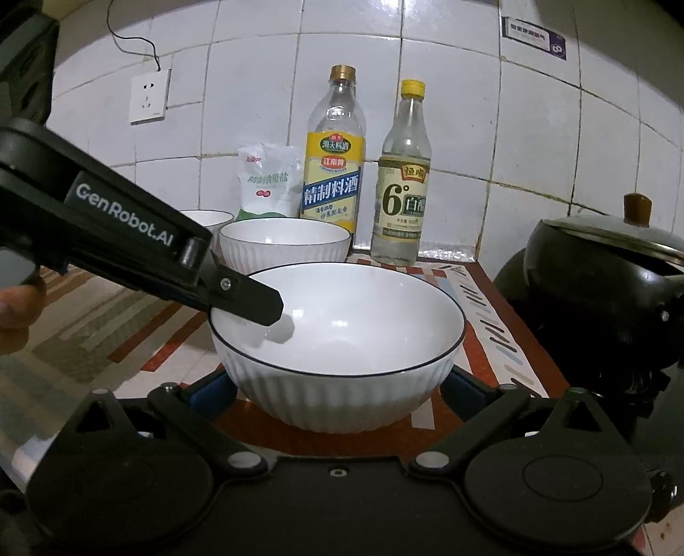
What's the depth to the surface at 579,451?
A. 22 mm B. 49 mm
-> B. 49 mm
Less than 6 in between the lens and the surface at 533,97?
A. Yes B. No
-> B. No
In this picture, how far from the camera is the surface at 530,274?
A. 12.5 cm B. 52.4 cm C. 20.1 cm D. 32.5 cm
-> D. 32.5 cm
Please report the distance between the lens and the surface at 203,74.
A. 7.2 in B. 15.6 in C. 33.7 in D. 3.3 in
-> B. 15.6 in
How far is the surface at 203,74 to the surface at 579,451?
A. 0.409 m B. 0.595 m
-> B. 0.595 m
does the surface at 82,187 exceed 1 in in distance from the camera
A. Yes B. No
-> A. Yes
